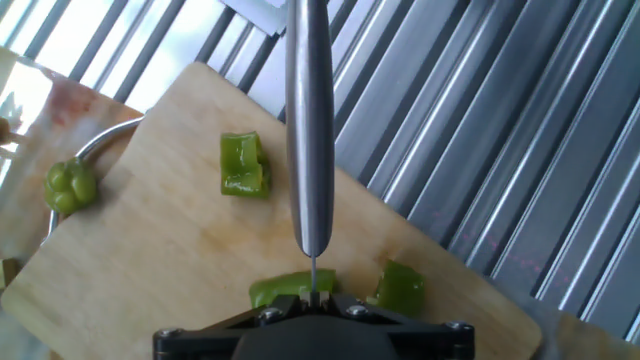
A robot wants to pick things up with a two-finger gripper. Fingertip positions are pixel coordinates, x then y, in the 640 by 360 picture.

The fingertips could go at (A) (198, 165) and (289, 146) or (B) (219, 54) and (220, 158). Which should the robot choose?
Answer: A

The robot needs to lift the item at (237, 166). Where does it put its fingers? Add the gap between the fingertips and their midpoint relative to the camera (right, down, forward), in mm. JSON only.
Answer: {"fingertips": [[209, 167], [283, 165]], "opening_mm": 54, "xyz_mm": [-56, -7, 330]}

